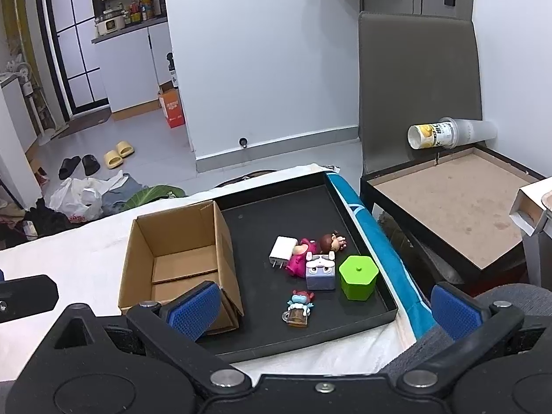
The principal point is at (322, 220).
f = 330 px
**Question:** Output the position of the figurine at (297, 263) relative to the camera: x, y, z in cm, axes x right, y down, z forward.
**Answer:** (-4.5, 9.1, 51.3)

